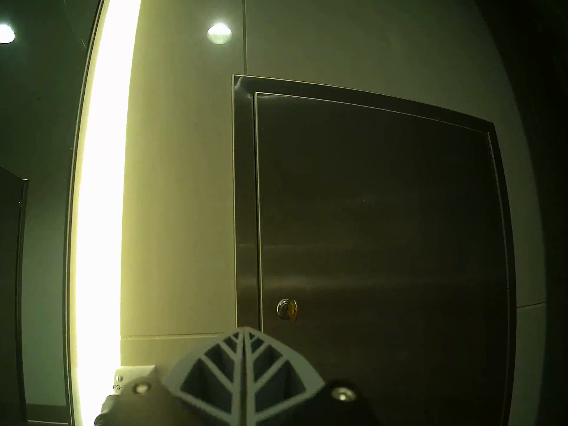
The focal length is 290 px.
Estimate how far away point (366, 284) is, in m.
0.331
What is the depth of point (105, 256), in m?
0.293
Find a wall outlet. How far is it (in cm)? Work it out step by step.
Location: (128, 371)
Edge pixels: (113, 383), (150, 365)
Size in pixels = √((150 − 113)² + (383 − 365)²) = 41 px
True size ≈ 4.3 cm
Distance from the camera = focal length × true size ÷ size in pixels = 290 × 4.3 ÷ 41 = 30.4 cm
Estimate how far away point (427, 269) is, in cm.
34.7
